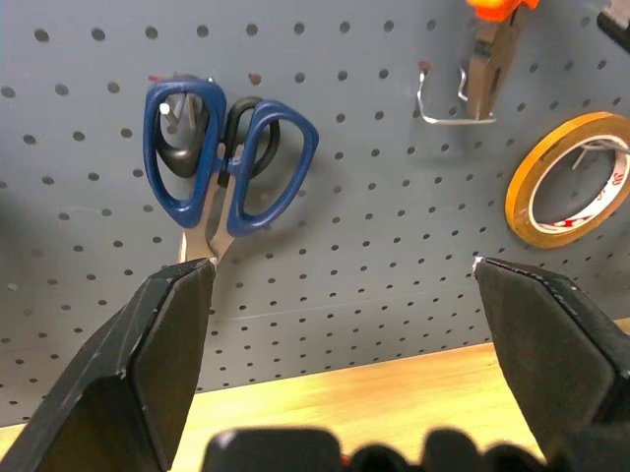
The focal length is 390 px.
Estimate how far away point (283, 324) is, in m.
0.33
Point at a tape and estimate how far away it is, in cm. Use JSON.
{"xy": [594, 127], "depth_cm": 25.9}
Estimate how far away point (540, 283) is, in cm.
7.9
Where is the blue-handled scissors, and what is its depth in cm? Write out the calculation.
Position in the image: (191, 211)
Edge pixels: (144, 154), (293, 199)
Size in the image = √((293 - 144)² + (199 - 154)²) = 156 px
Actual size ≈ 8.3 cm
Distance from the camera = focal length × actual size / size in the image = 390 × 8.3 / 156 = 20.8 cm
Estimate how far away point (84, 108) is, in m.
0.20
